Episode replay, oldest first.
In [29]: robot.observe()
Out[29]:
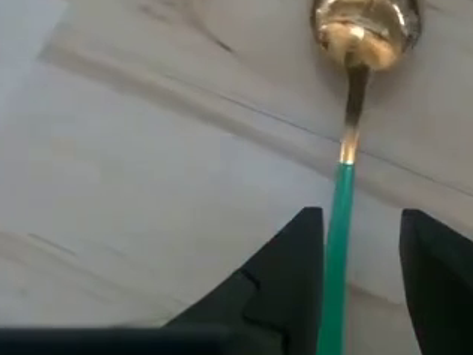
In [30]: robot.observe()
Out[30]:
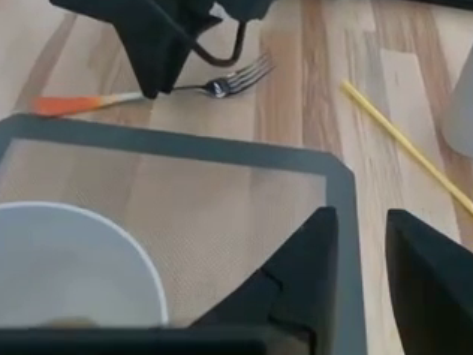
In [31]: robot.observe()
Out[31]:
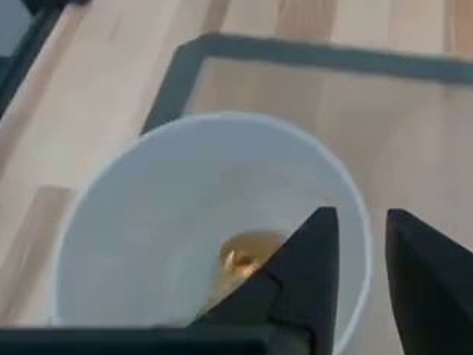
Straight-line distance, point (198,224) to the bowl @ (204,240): 0.011 metres.
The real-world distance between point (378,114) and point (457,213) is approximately 0.090 metres.
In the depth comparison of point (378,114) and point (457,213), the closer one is point (457,213).
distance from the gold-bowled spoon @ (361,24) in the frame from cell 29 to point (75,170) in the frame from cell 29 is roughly 0.095 metres
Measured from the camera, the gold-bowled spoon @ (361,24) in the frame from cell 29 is 0.131 metres away.
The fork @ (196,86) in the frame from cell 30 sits 0.456 metres from the camera.
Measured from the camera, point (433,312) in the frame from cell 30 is 0.072 metres away.
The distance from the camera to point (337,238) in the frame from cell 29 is 0.129 metres.
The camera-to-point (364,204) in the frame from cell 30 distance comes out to 0.393 metres.
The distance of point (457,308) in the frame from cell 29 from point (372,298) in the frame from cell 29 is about 0.060 metres.
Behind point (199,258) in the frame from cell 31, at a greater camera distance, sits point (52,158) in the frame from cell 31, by 0.062 metres.
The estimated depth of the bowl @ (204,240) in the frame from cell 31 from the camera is 0.313 metres.
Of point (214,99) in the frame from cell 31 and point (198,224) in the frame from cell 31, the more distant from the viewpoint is point (214,99) in the frame from cell 31.
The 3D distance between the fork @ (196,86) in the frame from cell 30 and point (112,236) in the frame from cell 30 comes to 0.207 metres.
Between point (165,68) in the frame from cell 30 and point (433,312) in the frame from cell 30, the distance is 0.363 metres.
